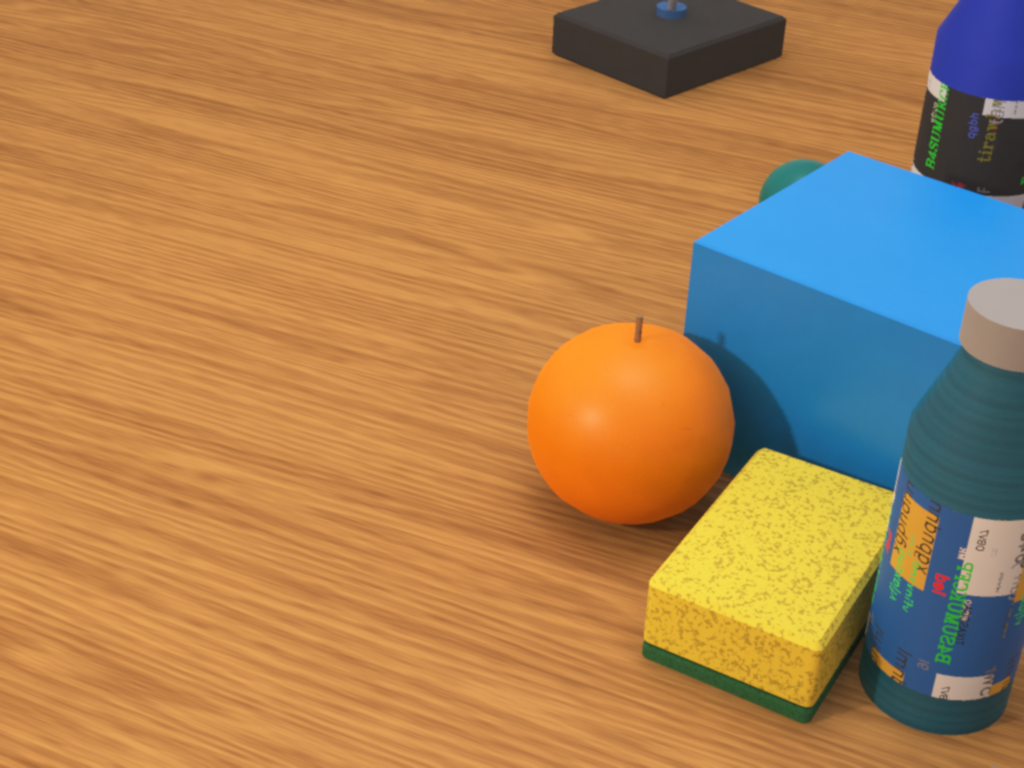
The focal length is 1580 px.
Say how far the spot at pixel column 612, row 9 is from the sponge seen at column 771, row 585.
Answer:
55.5 cm.
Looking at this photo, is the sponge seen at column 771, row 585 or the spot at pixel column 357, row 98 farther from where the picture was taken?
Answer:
The spot at pixel column 357, row 98.
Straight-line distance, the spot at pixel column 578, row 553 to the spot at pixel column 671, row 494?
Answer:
4.2 cm.
